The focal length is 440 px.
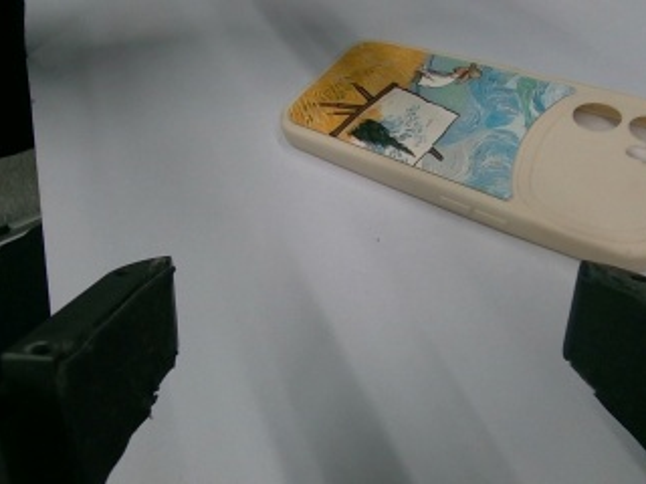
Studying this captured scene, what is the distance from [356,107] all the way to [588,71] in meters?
0.115

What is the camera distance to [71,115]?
0.871ft

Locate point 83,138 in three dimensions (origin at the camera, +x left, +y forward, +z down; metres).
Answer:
(0.136, 0.250, -0.059)

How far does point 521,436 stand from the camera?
0.417 feet

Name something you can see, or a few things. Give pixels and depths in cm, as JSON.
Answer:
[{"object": "case", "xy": [505, 142], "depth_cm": 17.7}]

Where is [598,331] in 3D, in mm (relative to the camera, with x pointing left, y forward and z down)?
(-49, 76, 16)

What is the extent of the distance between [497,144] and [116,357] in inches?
6.30

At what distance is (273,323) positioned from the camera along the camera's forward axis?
0.163m

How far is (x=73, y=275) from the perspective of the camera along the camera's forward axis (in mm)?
192

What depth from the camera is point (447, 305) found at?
155 millimetres

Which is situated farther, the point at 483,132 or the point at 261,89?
the point at 261,89

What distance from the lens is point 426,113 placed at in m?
0.193

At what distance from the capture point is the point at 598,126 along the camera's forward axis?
180 mm

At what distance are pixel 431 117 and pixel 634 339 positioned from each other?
140 millimetres

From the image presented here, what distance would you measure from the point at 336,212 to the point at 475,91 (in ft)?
0.276

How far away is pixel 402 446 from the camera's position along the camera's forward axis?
131 millimetres

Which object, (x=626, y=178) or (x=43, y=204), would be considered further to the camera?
(x=43, y=204)

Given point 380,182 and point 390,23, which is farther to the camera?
point 390,23
